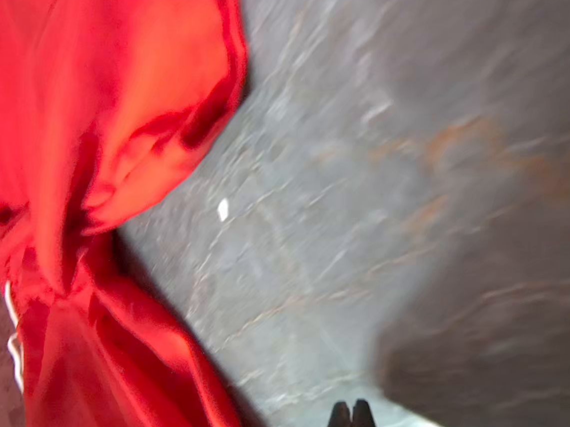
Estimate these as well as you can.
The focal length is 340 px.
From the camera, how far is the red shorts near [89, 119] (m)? 0.164 meters
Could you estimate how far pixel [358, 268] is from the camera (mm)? 95 millimeters
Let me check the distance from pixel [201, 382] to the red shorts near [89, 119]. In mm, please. 122 millimeters
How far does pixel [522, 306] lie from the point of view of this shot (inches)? 2.5 inches
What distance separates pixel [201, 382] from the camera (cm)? 17.0 centimeters
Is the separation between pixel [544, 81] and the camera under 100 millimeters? Yes
